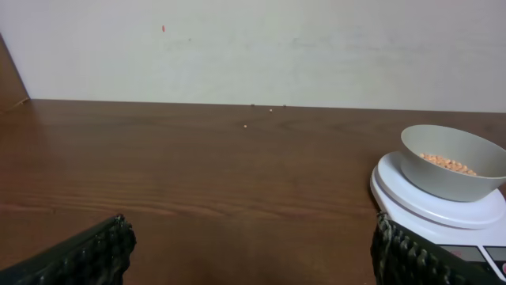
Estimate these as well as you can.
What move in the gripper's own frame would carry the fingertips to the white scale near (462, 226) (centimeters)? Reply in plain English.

The TCP reaches the white scale near (462, 226) after a tool-frame translation of 22.6 cm to the right, 13.0 cm down and 13.7 cm forward.

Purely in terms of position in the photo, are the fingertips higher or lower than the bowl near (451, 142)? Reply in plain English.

The fingertips are lower in the photo.

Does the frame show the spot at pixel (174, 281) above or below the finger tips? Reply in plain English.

In the frame, the spot at pixel (174, 281) is below the finger tips.

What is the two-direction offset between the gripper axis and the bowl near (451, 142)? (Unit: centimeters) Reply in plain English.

The alignment correction needed for the bowl near (451, 142) in gripper coordinates is 27.2 cm to the right and 8.3 cm down.

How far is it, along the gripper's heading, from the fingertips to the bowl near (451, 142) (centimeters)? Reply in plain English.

That'd be 24.7 cm.

